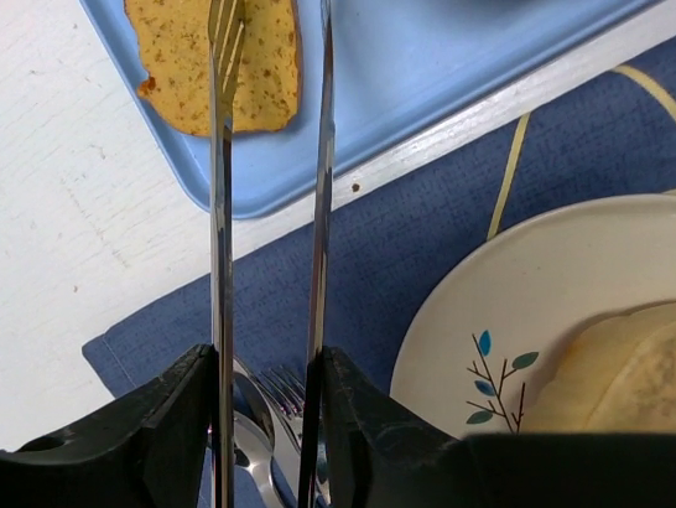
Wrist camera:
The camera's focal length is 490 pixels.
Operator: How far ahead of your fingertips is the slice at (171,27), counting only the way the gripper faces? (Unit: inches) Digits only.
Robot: 6.0
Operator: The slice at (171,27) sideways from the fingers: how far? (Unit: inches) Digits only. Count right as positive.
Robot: -1.9
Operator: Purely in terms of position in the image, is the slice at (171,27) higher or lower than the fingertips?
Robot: higher
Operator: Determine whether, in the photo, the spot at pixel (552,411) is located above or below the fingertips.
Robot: below
